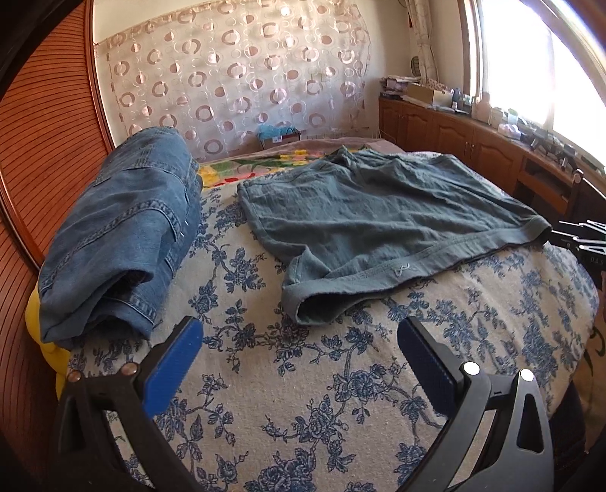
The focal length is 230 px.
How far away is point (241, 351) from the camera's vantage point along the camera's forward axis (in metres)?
0.157

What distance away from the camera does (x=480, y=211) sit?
255 mm

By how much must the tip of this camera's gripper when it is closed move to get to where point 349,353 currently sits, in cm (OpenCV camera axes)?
(3.4, 3.7, 2.0)

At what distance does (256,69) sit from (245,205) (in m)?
1.848

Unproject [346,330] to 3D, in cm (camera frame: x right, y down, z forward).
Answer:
(3.3, 5.9, 16.4)

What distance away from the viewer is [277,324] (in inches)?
6.84

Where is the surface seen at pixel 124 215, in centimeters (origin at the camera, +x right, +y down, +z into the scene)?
(-13.5, -2.7, 13.8)

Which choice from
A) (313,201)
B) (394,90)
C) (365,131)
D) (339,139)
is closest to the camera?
(313,201)

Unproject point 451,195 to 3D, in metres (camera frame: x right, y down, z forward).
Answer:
(0.214, -0.079, 0.276)

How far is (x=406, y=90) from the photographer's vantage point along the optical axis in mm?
1495

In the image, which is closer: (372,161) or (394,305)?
(394,305)

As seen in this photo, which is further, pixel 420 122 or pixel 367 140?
pixel 420 122

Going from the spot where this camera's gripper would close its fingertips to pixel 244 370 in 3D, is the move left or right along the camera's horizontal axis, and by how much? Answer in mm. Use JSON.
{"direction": "left", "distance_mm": 40}

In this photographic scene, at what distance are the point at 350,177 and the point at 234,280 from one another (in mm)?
225

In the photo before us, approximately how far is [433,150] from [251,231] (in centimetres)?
173.3

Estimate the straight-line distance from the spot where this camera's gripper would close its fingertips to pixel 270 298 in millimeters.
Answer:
69

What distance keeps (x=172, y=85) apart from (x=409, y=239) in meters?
2.066

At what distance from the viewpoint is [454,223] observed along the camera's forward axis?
0.230m

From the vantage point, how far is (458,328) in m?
0.149

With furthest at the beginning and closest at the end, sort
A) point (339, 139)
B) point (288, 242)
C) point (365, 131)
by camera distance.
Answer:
point (365, 131), point (339, 139), point (288, 242)

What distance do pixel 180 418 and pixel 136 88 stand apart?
2.221 metres

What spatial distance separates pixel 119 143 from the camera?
142.5 cm

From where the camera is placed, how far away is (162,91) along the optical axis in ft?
4.268

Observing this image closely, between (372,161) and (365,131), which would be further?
(365,131)

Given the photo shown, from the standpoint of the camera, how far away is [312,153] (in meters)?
1.202

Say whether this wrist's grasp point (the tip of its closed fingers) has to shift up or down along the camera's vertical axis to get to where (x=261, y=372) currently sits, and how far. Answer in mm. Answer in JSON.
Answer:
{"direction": "down", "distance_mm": 50}

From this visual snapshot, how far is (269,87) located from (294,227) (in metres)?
1.913
